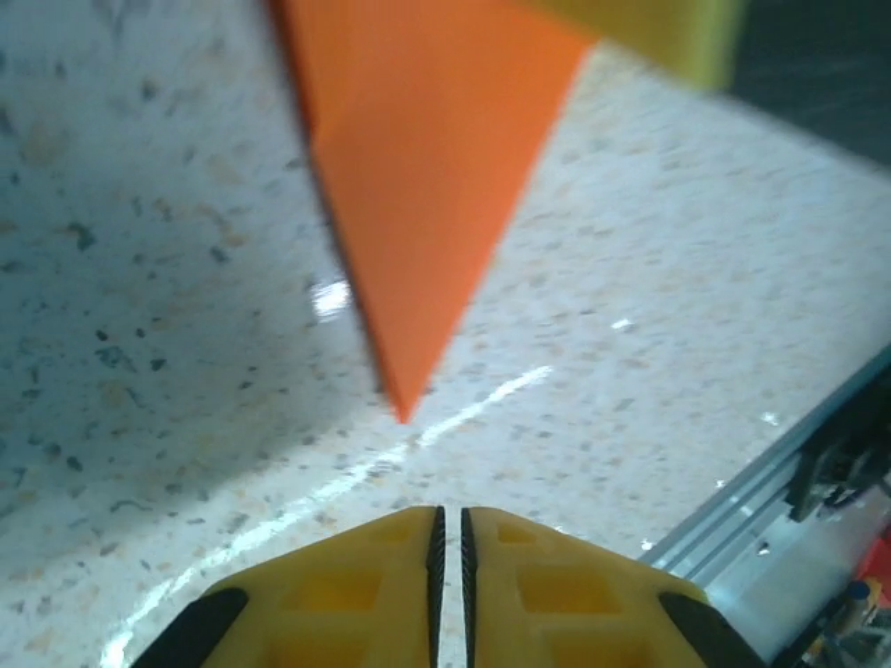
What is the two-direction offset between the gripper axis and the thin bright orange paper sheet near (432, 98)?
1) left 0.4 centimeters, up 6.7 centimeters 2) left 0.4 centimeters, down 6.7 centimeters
1
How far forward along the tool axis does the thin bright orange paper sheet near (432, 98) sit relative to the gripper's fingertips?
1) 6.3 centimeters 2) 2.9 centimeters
2
